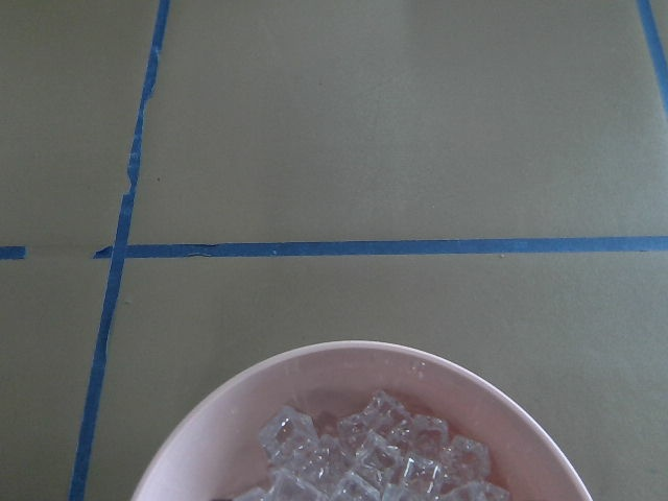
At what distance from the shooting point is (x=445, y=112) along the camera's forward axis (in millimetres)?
368

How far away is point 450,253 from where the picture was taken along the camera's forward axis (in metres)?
0.330

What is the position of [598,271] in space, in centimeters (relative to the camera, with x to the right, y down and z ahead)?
(17.4, 1.5, 31.9)

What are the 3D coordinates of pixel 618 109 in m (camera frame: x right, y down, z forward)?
(0.210, -0.104, 0.358)

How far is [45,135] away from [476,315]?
1.187ft

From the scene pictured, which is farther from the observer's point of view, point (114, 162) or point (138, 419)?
point (114, 162)

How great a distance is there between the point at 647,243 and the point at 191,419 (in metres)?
0.304

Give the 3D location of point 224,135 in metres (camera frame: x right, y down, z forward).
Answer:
(-0.086, -0.088, 0.375)

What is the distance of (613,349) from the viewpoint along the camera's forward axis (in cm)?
30.2

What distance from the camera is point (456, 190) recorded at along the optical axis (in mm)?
345

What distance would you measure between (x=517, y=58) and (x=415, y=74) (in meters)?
0.080

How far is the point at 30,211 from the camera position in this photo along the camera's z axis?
36.7 centimetres

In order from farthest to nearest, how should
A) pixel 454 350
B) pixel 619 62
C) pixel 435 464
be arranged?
pixel 619 62 > pixel 454 350 > pixel 435 464

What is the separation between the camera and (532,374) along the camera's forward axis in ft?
0.985

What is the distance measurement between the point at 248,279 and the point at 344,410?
0.115 metres

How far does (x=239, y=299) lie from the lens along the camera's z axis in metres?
0.331

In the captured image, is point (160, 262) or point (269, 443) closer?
point (269, 443)

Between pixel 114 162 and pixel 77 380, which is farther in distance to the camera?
pixel 114 162

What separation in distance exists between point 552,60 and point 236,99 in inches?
9.86

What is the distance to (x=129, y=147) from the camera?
1.241 feet

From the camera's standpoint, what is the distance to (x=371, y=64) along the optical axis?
388mm

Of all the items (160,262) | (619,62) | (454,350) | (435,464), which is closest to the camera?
(435,464)

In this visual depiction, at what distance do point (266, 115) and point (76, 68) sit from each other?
17.6cm
